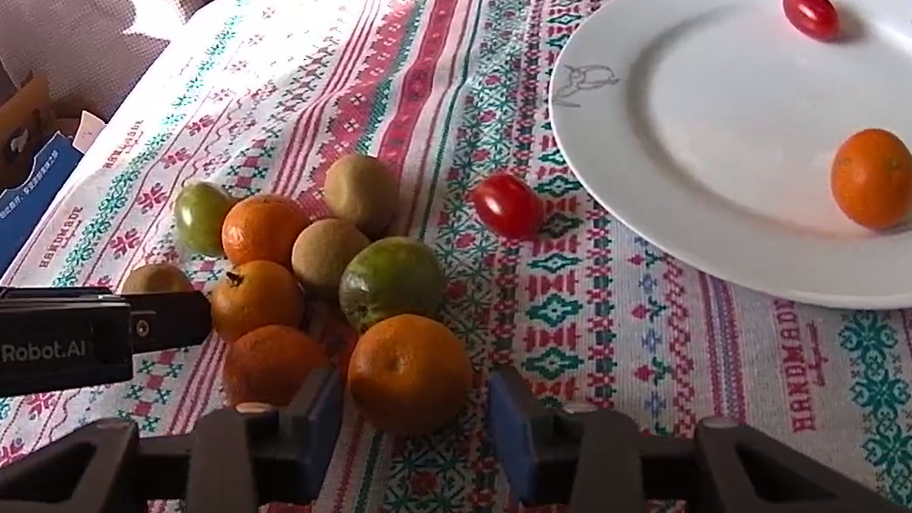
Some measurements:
So that the arms' paths don't cross, which object should the right-hand arm in the image handle, the red cherry tomato at pixel x=504, y=202 or the small orange fruit at pixel x=875, y=171?
the small orange fruit
Someone named the side of the red cherry tomato at pixel x=504, y=202 that the small orange fruit at pixel x=875, y=171 is on and got it wrong. Which side did they name, left or right?
left
From the camera's own point of view, is the white plate at pixel x=702, y=120 toward its right or left?
right
